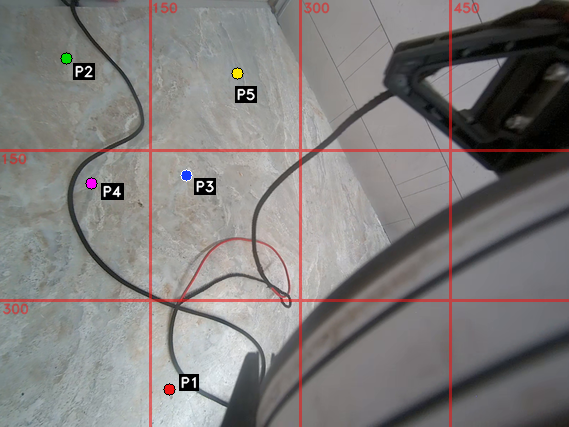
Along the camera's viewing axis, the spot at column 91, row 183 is 28.0 centimetres out.
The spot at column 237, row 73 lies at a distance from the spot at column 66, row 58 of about 28.0 centimetres.
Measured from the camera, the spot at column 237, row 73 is 49.1 centimetres away.
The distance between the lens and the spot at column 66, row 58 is 29.8 centimetres.
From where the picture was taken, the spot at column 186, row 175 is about 36.4 centimetres away.
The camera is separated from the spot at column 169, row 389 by 27.6 centimetres.
